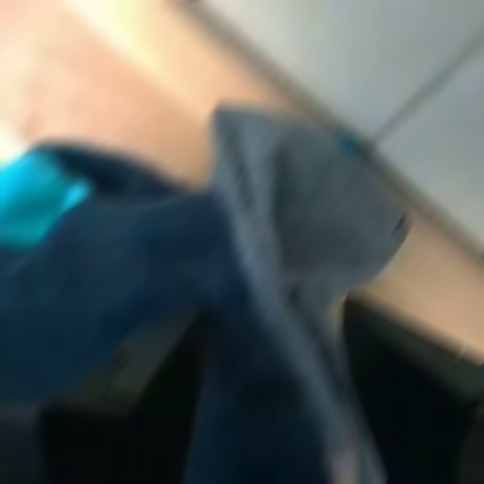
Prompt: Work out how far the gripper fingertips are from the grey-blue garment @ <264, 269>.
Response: 1.5 centimeters

